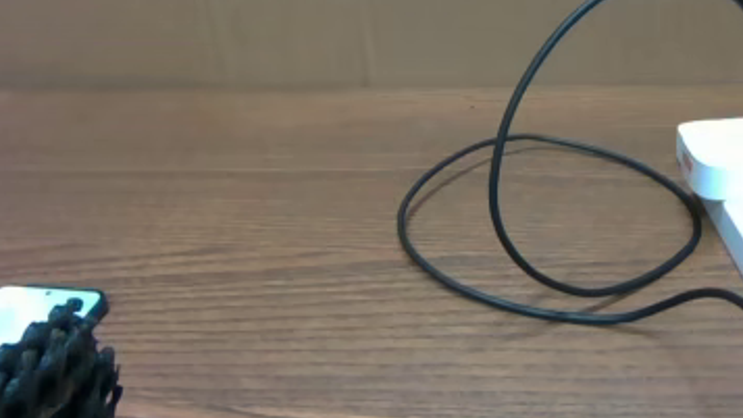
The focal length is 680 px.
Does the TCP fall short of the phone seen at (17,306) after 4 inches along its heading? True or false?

True

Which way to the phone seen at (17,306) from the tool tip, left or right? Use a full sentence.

Relative to the end effector, the phone seen at (17,306) falls on the left.

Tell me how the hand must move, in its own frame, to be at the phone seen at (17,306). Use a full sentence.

The hand-frame displacement from the fingertips to the phone seen at (17,306) is 9.8 inches left, 7.4 inches down and 8.9 inches forward.

